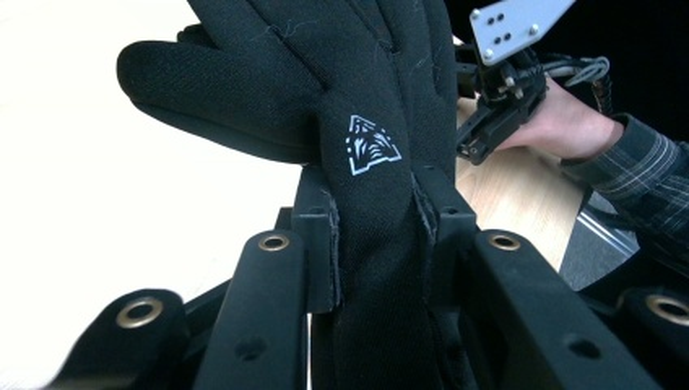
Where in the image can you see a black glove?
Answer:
(366, 147)
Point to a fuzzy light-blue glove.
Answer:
Fuzzy light-blue glove not found
